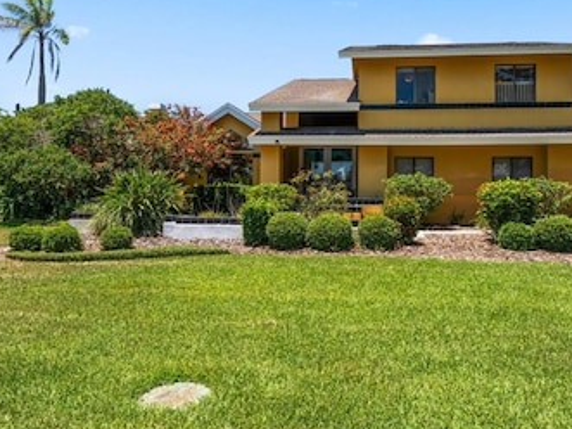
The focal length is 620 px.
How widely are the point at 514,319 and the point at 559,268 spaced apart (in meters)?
4.30

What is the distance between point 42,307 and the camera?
9.79 m

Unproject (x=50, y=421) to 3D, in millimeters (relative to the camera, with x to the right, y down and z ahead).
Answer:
(-1952, 1717, 5437)

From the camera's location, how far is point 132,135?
22803 mm

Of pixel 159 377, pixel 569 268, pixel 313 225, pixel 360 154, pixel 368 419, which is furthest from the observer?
pixel 360 154

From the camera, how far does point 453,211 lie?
20353 millimetres

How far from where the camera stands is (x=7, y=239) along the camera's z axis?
722 inches

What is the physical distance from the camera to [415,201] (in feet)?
51.4

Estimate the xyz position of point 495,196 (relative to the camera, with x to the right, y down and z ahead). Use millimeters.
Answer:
(5249, -457, 15101)

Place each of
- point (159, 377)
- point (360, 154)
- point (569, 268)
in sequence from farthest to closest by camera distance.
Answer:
point (360, 154) → point (569, 268) → point (159, 377)

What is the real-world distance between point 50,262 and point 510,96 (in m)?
15.6

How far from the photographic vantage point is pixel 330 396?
227 inches

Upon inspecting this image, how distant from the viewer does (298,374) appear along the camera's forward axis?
642cm

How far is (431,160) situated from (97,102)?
14.5 metres

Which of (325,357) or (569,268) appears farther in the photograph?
(569,268)

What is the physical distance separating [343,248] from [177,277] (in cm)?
468

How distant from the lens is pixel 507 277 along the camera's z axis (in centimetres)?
1125

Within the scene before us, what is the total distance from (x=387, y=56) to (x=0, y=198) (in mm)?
14820

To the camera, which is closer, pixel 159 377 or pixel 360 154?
pixel 159 377

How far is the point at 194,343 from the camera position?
7.61 m

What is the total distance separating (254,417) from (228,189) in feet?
54.2

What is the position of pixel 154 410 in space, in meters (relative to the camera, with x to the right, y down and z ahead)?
(-1.13, 1.70, 5.60)

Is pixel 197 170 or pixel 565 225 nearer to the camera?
pixel 565 225
